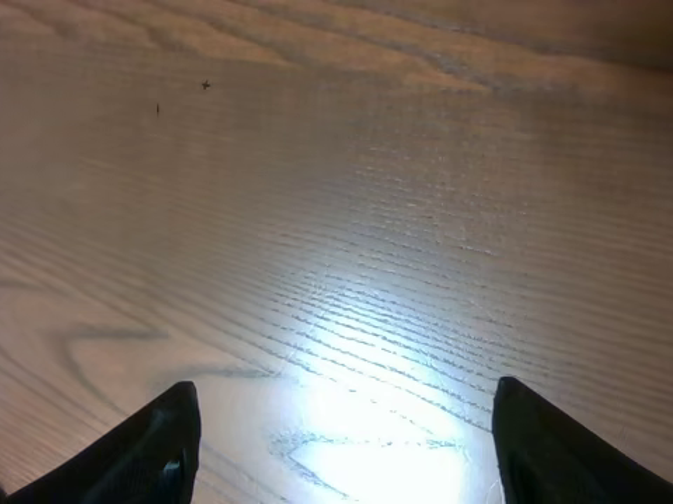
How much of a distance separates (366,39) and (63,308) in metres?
0.283

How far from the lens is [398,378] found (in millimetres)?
248

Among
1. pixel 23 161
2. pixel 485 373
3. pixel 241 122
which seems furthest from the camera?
pixel 23 161

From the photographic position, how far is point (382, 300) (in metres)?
0.246

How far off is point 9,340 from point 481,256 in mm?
365

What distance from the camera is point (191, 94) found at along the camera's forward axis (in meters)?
0.275

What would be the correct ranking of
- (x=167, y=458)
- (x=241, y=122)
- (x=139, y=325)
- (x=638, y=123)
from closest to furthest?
(x=167, y=458) < (x=638, y=123) < (x=241, y=122) < (x=139, y=325)

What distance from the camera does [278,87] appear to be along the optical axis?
0.834 feet

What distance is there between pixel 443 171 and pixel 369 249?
5.6cm

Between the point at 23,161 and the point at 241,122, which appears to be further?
the point at 23,161

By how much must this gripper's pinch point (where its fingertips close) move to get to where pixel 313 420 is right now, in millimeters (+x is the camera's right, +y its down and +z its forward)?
(-15, 66, 175)

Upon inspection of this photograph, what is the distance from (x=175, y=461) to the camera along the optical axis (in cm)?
8.3

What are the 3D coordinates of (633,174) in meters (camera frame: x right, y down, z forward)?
(0.132, -0.035, 0.198)

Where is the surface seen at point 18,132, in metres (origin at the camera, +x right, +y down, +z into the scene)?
(-0.232, -0.087, 0.332)

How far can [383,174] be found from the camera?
23.8cm

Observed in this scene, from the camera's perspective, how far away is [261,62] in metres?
0.256

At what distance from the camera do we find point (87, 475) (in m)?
0.059

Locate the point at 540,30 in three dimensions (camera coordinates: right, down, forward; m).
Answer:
(0.093, -0.102, 0.205)

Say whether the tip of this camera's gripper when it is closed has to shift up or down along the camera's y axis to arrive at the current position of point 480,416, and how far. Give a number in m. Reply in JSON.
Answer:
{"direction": "down", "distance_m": 0.051}

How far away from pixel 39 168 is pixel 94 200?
0.057 meters

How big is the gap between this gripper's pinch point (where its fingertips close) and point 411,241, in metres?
0.152

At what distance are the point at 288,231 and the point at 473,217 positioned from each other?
10.3 centimetres

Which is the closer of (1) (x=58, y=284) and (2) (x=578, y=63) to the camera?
(2) (x=578, y=63)

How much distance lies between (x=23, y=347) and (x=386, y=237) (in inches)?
12.06

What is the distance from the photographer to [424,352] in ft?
0.791

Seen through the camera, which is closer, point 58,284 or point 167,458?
point 167,458

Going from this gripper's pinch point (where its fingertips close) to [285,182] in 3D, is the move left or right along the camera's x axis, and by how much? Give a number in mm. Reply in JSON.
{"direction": "left", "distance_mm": 30}
